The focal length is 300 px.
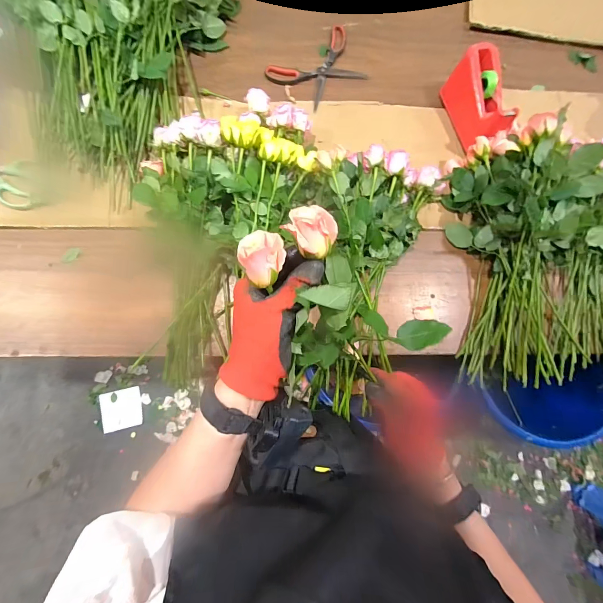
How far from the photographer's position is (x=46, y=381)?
1.224m

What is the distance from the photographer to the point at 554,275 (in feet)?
2.295

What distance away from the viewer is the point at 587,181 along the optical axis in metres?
0.590

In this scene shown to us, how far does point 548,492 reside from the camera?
149.4 centimetres

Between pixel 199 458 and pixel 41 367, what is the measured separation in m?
1.346

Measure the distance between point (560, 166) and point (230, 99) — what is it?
72.2cm

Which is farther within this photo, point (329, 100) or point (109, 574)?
point (329, 100)

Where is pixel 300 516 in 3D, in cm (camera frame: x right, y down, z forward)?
(-0.1, 18.8, 26.7)

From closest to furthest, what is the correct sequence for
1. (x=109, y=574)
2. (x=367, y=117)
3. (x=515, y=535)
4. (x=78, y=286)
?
(x=109, y=574) < (x=78, y=286) < (x=367, y=117) < (x=515, y=535)

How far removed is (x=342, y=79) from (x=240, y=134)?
1.277 ft

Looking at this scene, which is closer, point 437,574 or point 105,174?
point 437,574

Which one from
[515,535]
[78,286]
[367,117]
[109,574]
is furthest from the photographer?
[515,535]

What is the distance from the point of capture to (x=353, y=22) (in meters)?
0.793

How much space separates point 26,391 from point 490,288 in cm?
165.8

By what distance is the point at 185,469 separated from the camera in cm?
28.8

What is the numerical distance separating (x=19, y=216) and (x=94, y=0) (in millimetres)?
489

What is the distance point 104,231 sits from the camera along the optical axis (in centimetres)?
62.9

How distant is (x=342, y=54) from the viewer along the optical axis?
778 millimetres

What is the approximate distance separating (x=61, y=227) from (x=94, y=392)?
2.804ft

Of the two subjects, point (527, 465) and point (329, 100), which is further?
point (527, 465)

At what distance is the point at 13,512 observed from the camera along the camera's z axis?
1.210 metres

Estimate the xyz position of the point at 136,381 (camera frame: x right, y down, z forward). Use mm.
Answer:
(-696, 339, 1283)

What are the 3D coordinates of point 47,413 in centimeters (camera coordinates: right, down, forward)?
(-101.7, 44.9, 121.7)
